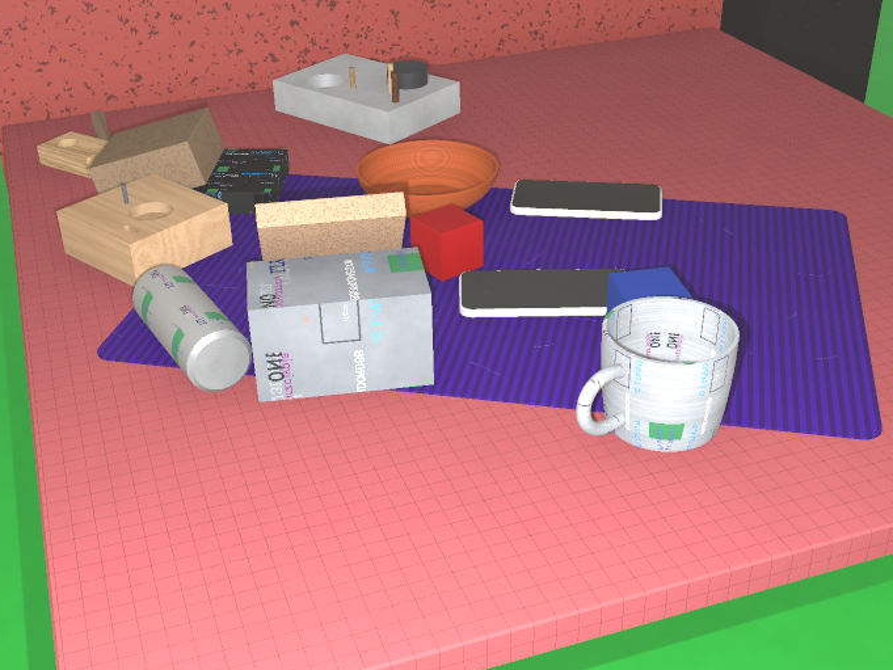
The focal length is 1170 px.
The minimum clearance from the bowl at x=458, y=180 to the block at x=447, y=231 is 32 millimetres.
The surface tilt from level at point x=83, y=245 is 90 degrees.
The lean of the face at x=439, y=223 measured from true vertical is 89 degrees.
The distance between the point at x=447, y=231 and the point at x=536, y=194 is 187 millimetres.
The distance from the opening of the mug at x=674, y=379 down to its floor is 69 millimetres.
